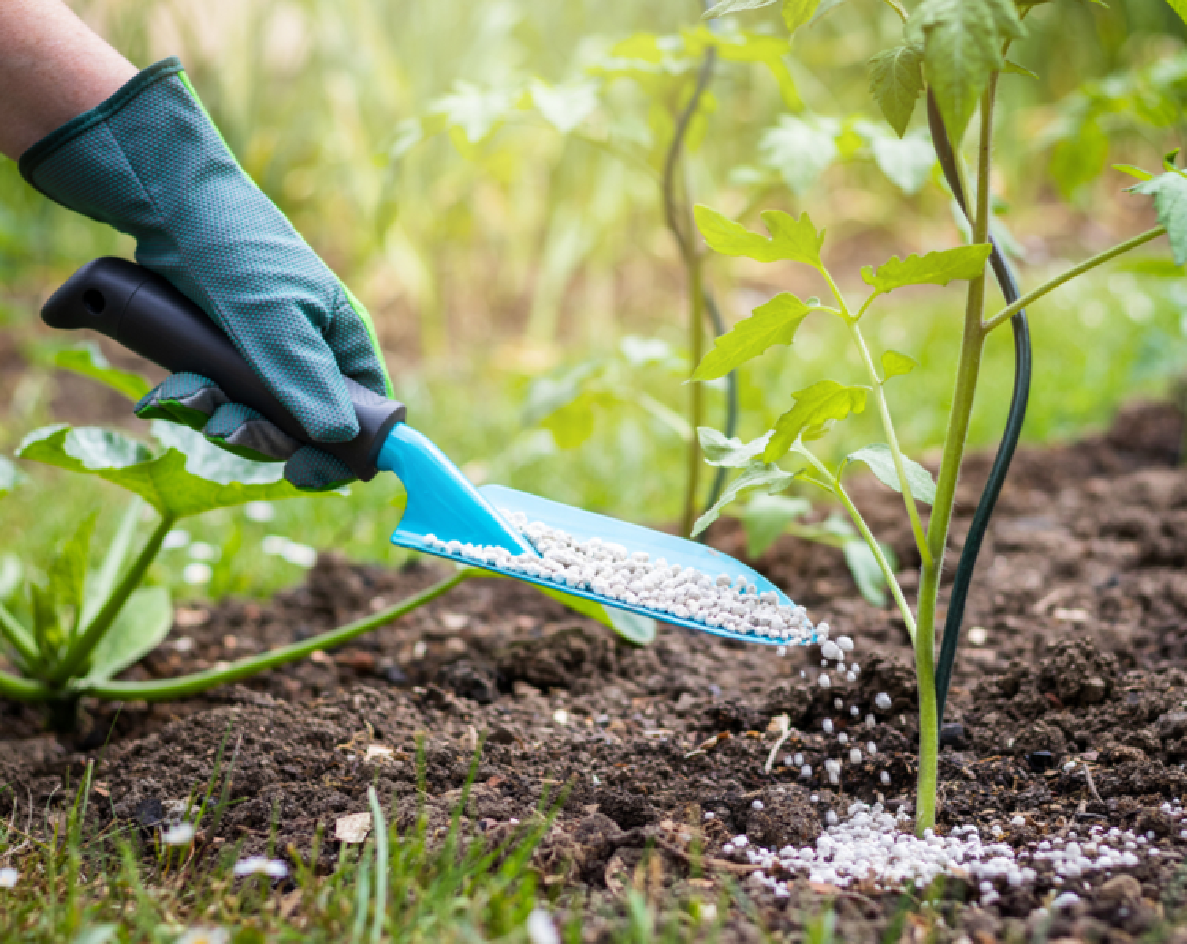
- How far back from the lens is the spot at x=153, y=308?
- The spot at x=153, y=308 appears at a camera distance of 57.1 centimeters.
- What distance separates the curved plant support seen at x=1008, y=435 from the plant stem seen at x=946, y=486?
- As the crow flies, the curved plant support seen at x=1008, y=435 to the plant stem seen at x=946, y=486 is 3.5 centimeters.
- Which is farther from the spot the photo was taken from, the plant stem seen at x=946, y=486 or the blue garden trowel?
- Of the plant stem seen at x=946, y=486 and the blue garden trowel, the one with the larger depth is the blue garden trowel.
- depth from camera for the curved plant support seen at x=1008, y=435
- The curved plant support seen at x=1008, y=435 has a depth from the camera of 51.7 centimeters.
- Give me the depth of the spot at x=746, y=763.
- From the viewpoint of this photo, the spot at x=746, y=763 is 58.5 centimeters away.
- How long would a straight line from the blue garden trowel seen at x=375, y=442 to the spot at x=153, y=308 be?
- In the real scene, the blue garden trowel seen at x=375, y=442 and the spot at x=153, y=308 are separated by 10.6 centimeters, point to point.
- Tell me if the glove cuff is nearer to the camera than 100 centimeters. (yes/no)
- yes
